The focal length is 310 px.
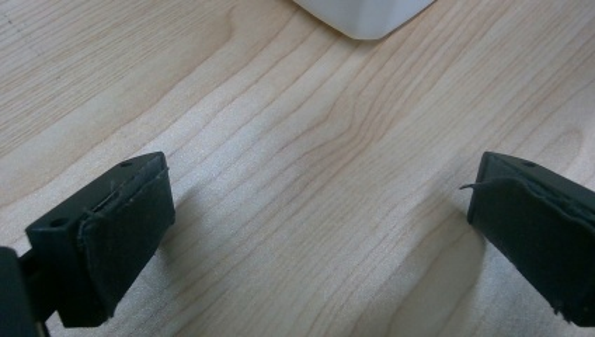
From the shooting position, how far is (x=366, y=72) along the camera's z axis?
123mm

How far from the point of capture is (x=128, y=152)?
111 mm

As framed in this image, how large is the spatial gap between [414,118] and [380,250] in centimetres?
5.2

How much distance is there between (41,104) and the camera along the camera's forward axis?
0.388 ft

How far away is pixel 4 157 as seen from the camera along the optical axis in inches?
4.31

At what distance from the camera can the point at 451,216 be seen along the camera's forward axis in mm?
101

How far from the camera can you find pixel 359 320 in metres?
0.09

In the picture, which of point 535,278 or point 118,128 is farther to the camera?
point 118,128

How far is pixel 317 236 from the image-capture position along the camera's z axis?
9.9 cm

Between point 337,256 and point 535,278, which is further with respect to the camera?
point 337,256

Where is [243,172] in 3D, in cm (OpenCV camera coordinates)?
(-1.9, 0.1, 10.7)

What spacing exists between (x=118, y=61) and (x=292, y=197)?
9.4 cm

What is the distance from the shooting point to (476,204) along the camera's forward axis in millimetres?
85

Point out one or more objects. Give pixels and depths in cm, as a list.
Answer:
- tub (365, 17): 11.6 cm

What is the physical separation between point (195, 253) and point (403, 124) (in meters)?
0.09

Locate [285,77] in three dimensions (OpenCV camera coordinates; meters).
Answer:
(-0.005, -0.037, 0.123)

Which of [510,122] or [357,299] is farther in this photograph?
[510,122]
